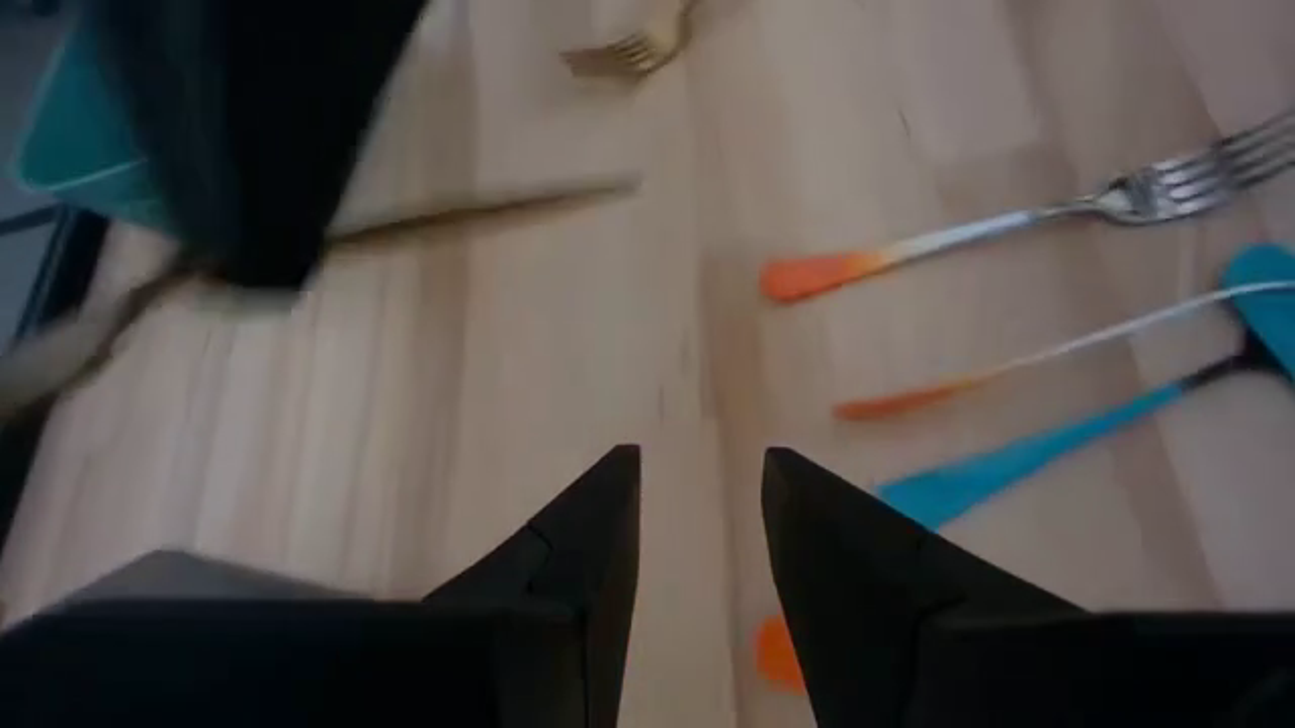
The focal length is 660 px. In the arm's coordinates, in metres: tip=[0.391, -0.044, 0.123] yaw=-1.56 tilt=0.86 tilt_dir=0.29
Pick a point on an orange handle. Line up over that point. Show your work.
Orange handle: pixel (798, 280)
Going straight down, the gripper lands at: (802, 591)
Offset right in the image ≈ 0.011 m
Offset up in the image ≈ 0.113 m
Image right, in the arm's axes = (cos(yaw), sin(yaw)) = (cos(-1.56), sin(-1.56)) = (0.011, -1.000)
Image up, in the arm's axes = (-sin(yaw), cos(yaw)) = (1.000, 0.011)
Move = offset right × image right + offset up × image up = 0.011 × (0.011, -1.000) + 0.113 × (1.000, 0.011) = (0.113, -0.010) m
Goal = tip + move = (0.391, -0.044) + (0.113, -0.010) = (0.504, -0.054) m
Distance to move = √(0.113² + (-0.010)²) = 0.113 m
Lined up already (within 0.02 m)? 0.113 ≥ 0.02, so no
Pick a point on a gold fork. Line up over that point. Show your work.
Gold fork: pixel (628, 59)
Going straight down, the gripper lands at: (802, 591)
Offset right in the image ≈ -0.055 m
Offset up in the image ≈ 0.252 m
Image right, in the arm's axes = (cos(yaw), sin(yaw)) = (cos(-1.56), sin(-1.56)) = (0.011, -1.000)
Image up, in the arm's axes = (-sin(yaw), cos(yaw)) = (1.000, 0.011)
Move = offset right × image right + offset up × image up = -0.055 × (0.011, -1.000) + 0.252 × (1.000, 0.011) = (0.251, 0.058) m
Goal = tip + move = (0.391, -0.044) + (0.251, 0.058) = (0.642, 0.014) m
Distance to move = √(0.251² + 0.058²) = 0.258 m
Lined up already (within 0.02 m)? 0.258 ≥ 0.02, so no
